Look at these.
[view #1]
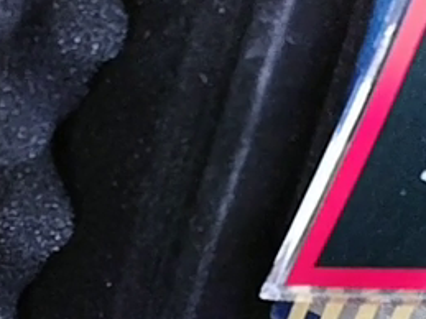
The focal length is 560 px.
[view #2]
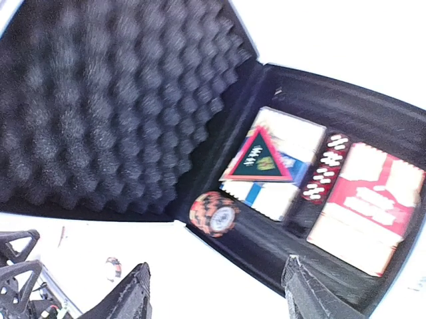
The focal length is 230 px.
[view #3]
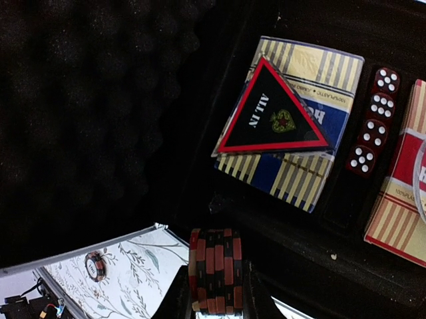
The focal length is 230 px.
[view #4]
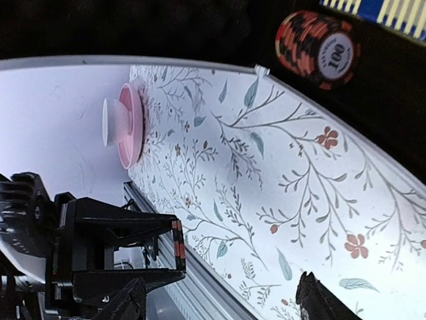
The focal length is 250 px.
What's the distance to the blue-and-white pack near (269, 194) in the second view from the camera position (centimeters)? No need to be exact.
19cm
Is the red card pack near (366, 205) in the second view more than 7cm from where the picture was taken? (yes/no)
yes
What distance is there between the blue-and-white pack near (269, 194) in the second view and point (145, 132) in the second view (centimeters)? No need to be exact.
12cm
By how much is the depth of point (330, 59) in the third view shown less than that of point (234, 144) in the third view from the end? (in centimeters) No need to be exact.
11cm
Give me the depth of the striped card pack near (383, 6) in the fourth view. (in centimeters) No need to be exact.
8cm
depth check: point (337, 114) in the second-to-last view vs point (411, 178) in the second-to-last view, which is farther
point (337, 114) in the second-to-last view
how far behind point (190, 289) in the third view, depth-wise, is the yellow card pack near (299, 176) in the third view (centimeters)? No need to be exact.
4cm
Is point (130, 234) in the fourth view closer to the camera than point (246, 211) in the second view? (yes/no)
yes
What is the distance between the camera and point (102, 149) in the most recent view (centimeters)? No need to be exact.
69cm
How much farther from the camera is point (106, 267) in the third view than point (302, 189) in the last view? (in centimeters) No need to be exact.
7cm
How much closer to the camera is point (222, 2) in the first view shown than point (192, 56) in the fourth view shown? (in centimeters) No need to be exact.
5cm
